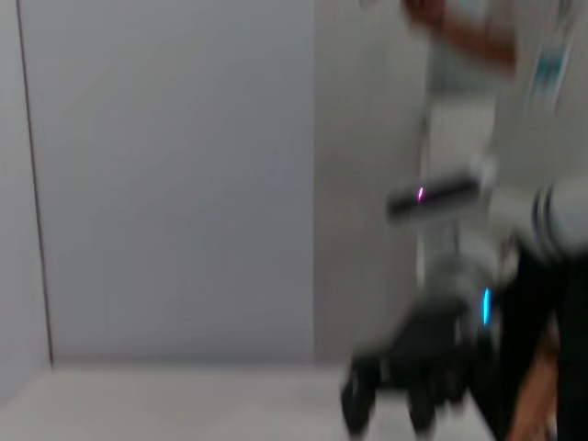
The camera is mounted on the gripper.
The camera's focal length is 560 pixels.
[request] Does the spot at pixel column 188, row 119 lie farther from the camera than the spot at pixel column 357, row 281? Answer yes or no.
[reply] No.
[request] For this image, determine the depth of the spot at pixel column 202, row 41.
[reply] 73.6 cm.
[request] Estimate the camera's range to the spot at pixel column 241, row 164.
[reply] 76.1 cm.
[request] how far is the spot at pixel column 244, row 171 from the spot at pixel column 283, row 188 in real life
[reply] 5.8 cm.
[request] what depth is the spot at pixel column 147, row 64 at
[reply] 73.5 cm.
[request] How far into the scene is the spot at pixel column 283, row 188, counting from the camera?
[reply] 77.0 cm.
